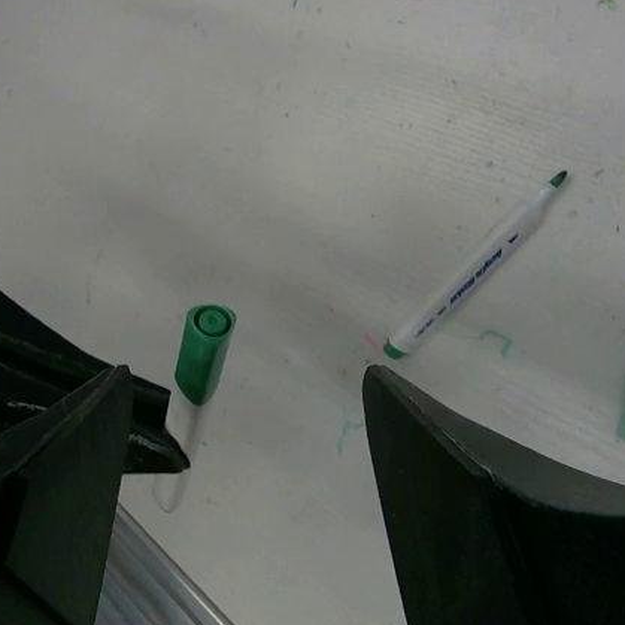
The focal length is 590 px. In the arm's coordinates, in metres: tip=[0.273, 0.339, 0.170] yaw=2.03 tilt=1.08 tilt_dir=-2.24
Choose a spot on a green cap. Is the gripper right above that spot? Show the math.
Green cap: at (208, 325)
Spot straight below the gripper: (246, 352)
Error right in the image ≈ -0.003 m
Error up in the image ≈ 0.007 m
Image right, in the arm's axes = (cos(yaw), sin(yaw)) = (cos(2.03), sin(2.03)) = (-0.443, 0.896)
Image up, in the arm's axes = (-sin(yaw), cos(yaw)) = (-0.896, -0.443)
Move = error right · image right + error up · image up = -0.003 · (-0.443, 0.896) + 0.007 · (-0.896, -0.443) = (-0.005, -0.006) m
Target = tip + move = (0.273, 0.339) + (-0.005, -0.006) = (0.268, 0.333) m
Distance to move = √((-0.005)² + (-0.006)²) = 0.008 m
Lined up (within 0.02 m)? 0.008 < 0.02, so yes
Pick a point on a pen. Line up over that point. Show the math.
Pen: at (524, 220)
Spot straight below the gripper: (246, 352)
Error right in the image ≈ 0.030 m
Error up in the image ≈ 0.049 m
Image right, in the arm's axes = (cos(yaw), sin(yaw)) = (cos(2.03), sin(2.03)) = (-0.443, 0.896)
Image up, in the arm's axes = (-sin(yaw), cos(yaw)) = (-0.896, -0.443)
Move = error right · image right + error up · image up = 0.030 · (-0.443, 0.896) + 0.049 · (-0.896, -0.443) = (-0.057, 0.005) m
Target = tip + move = (0.273, 0.339) + (-0.057, 0.005) = (0.216, 0.344) m
Distance to move = √((-0.057)² + 0.005²) = 0.057 m
Lined up before the move (within 0.02 m)? 0.057 ≥ 0.02, so no
